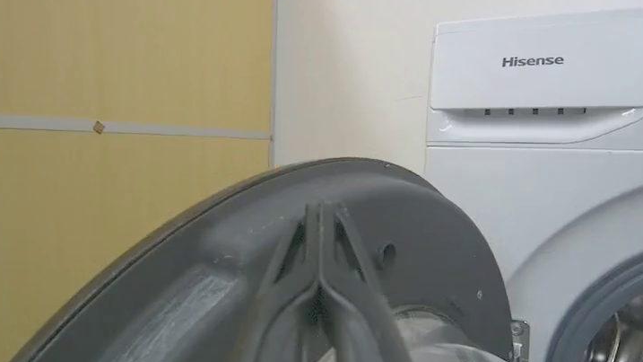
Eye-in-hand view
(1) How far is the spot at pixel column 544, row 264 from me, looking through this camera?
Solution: 0.429 m
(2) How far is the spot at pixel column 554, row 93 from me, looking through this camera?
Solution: 0.386 m
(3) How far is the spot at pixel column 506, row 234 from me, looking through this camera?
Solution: 0.427 m
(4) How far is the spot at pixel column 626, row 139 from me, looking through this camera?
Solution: 0.375 m
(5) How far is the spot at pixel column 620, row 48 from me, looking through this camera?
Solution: 0.369 m
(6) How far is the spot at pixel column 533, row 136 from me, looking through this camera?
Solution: 0.407 m
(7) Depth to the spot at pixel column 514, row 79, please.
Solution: 0.402 m
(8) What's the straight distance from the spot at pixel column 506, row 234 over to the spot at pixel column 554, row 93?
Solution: 0.140 m
